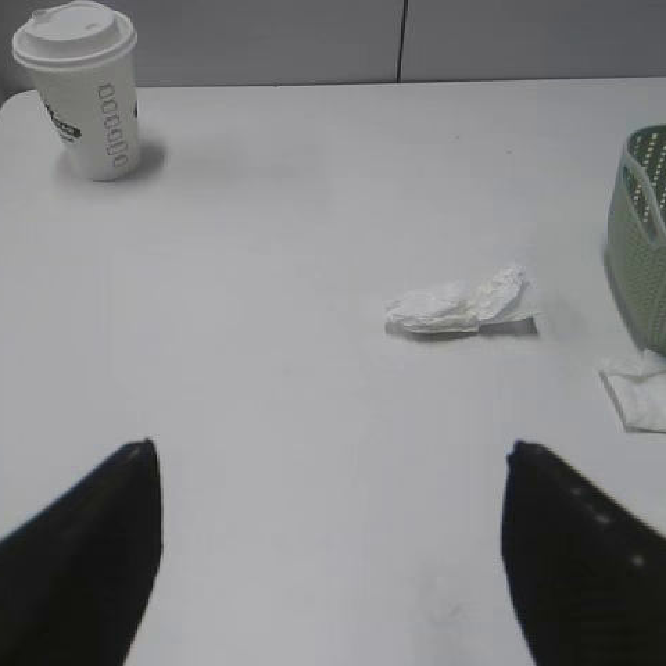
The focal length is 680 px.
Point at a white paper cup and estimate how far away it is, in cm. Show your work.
Pixel: (79, 86)
Endpoints: (47, 111), (132, 64)
Apparent size = √((132 - 47)² + (111 - 64)²) = 97 px
Real size ≈ 7.5 cm
Depth = focal length × real size / apparent size = 680 × 7.5 / 97 = 52.6 cm
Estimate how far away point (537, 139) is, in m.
0.628
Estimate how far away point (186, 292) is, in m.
0.488
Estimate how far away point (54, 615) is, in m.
0.078
